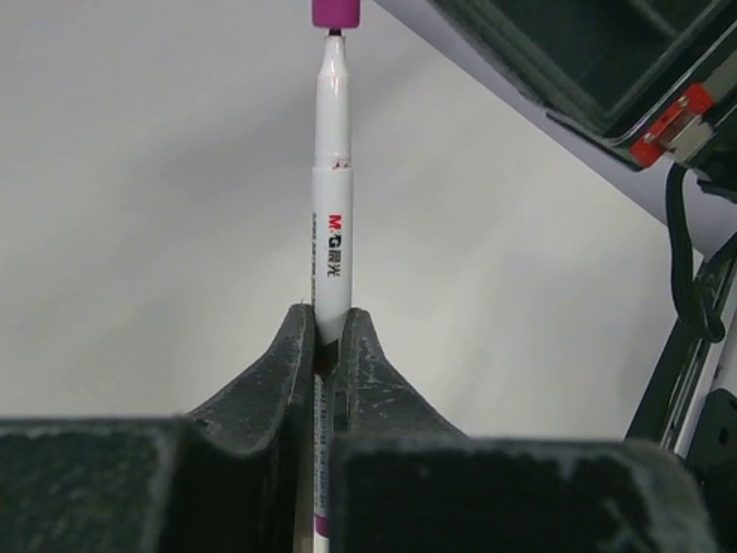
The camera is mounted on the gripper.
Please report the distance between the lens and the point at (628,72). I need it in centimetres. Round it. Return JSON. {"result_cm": 12}
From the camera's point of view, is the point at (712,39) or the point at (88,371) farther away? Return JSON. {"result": "point at (88,371)"}
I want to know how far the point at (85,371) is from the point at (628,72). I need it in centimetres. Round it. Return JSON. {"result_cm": 30}
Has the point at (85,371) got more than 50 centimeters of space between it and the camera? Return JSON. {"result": false}
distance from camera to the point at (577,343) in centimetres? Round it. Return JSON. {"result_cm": 46}
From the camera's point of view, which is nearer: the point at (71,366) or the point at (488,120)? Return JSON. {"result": "point at (71,366)"}
